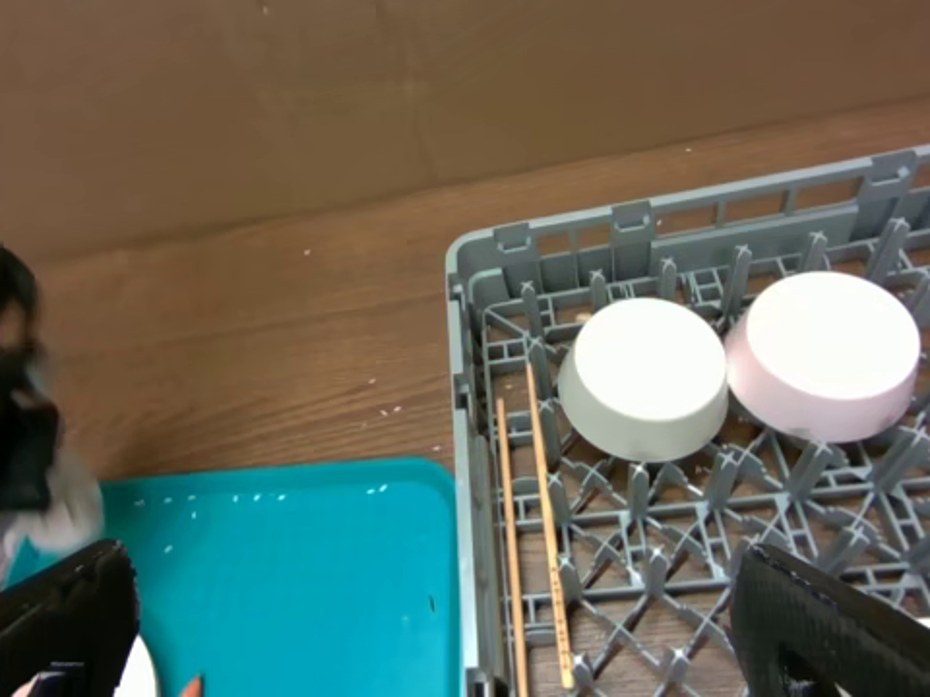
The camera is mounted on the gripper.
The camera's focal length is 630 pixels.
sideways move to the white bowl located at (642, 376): 14 centimetres to the right
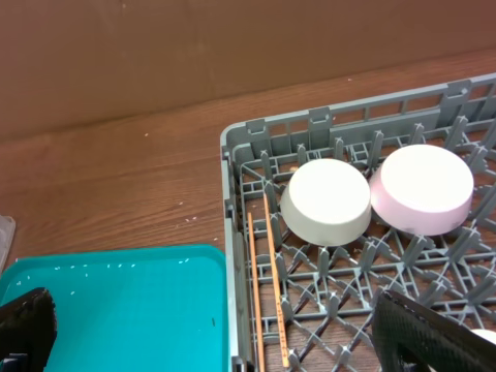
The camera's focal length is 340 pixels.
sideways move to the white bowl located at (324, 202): 14 centimetres to the right
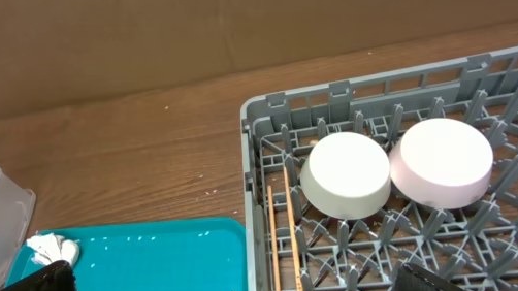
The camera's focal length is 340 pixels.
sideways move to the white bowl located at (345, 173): 14 centimetres to the right
